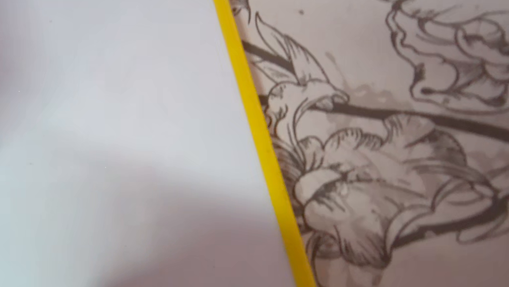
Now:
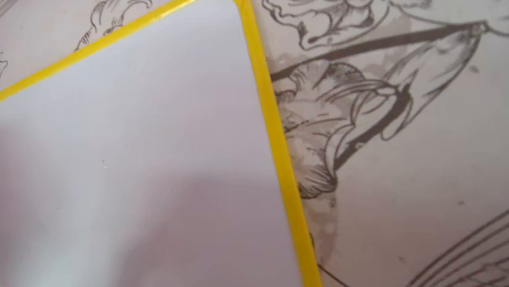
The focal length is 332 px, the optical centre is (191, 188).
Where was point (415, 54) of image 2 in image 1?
out of view
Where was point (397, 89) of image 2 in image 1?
[497, 194]
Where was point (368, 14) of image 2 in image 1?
[502, 92]
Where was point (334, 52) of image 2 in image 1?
[445, 117]
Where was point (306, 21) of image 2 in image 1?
[428, 65]
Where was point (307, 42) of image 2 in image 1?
[420, 90]
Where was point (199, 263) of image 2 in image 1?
[213, 275]
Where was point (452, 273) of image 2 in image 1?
out of view
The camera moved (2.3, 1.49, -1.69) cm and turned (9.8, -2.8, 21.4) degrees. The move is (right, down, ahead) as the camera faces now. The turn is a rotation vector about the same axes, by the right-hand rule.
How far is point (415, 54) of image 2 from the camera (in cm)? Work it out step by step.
In image 1: out of view, so can't triangulate
Estimated depth: about 11.2 cm
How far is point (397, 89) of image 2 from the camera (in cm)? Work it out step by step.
In image 1: (497, 194)
Lens distortion: small, but non-square pixels can throw off triangulation
Estimated depth: about 11.2 cm
